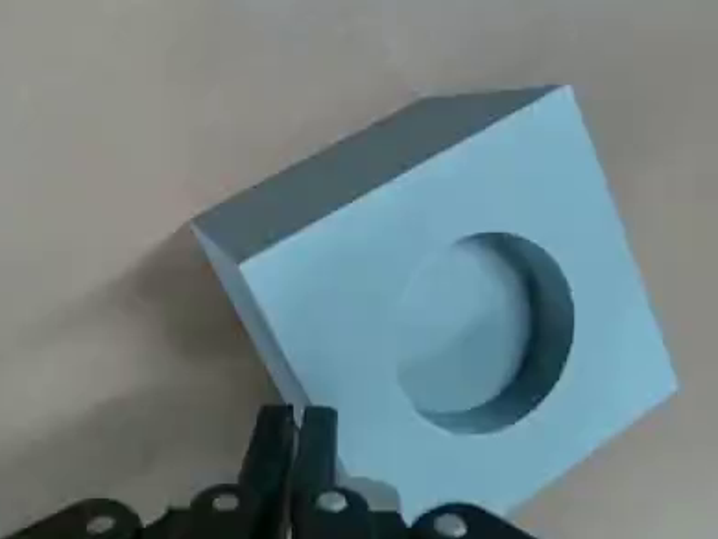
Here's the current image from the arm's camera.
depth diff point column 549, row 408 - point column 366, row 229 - 2.4 centimeters
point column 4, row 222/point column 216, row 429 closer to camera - point column 4, row 222
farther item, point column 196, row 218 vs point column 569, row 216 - point column 196, row 218
